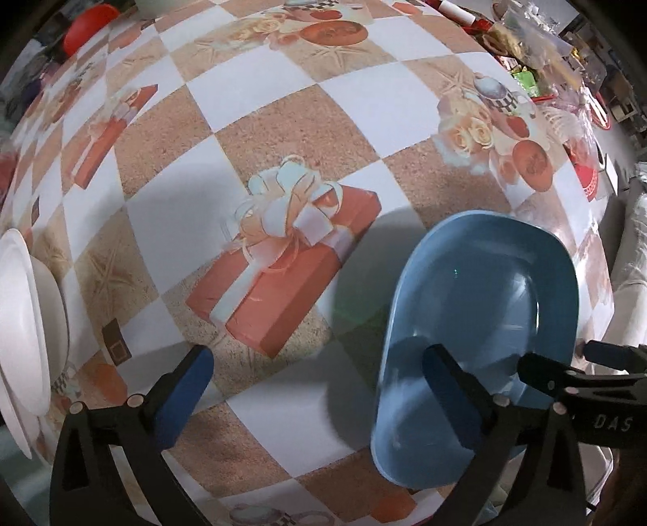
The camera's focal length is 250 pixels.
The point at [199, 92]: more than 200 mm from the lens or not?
no
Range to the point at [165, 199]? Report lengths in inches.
Looks like 4.7 in.
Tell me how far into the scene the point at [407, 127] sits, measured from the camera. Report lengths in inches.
It's roughly 5.0 in from the lens.
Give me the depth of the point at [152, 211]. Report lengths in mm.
Around 119 mm.
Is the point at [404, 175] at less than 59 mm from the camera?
no
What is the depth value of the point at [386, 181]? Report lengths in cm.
Close to 12.4 cm.
